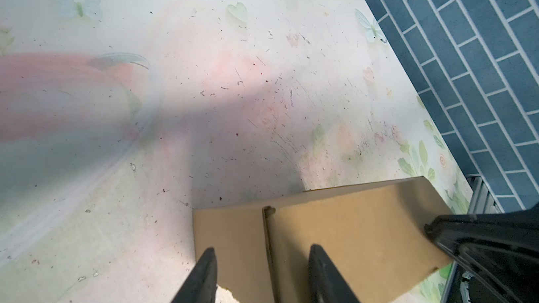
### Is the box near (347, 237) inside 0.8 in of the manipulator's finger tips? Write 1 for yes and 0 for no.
0

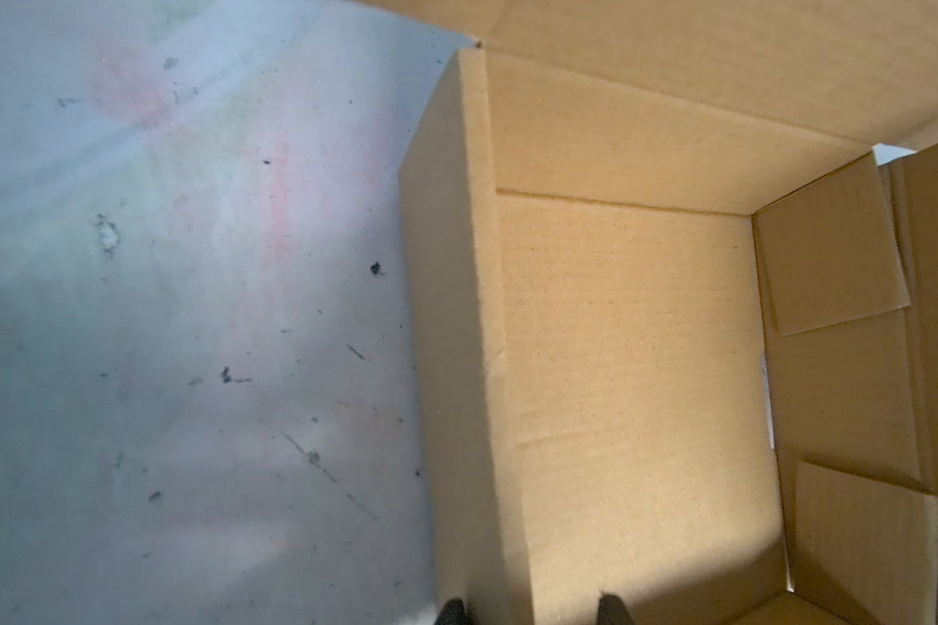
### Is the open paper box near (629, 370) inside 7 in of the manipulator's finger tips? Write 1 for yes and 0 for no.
1

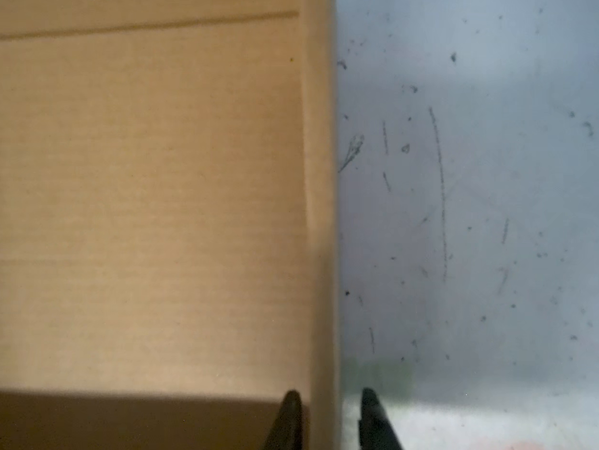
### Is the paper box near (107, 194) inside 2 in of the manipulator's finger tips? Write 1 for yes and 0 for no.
0

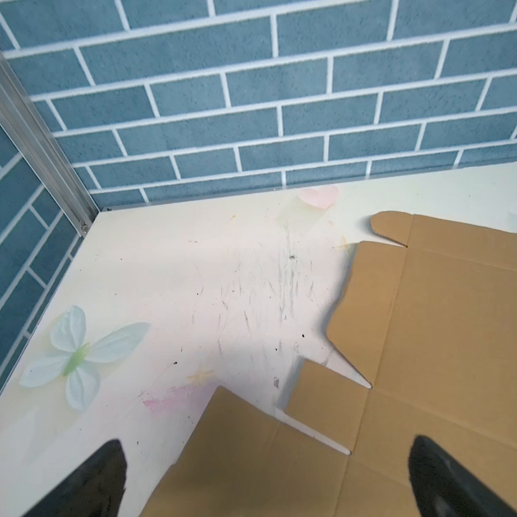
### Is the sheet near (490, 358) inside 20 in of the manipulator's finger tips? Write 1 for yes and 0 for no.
1

